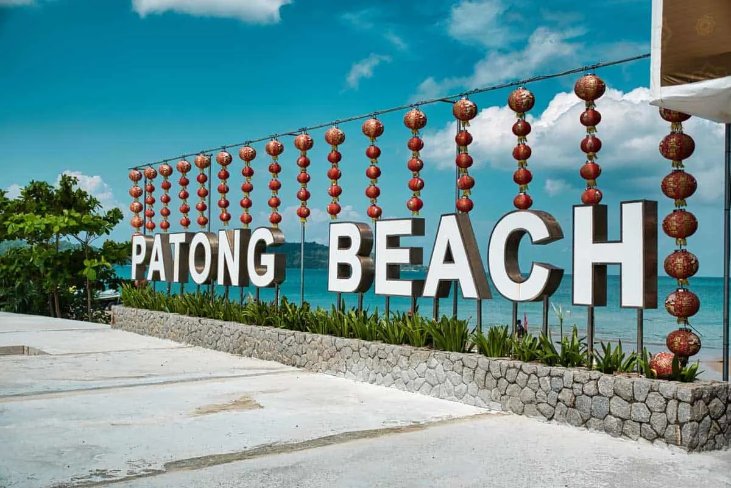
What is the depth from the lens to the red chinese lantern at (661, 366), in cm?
611.7
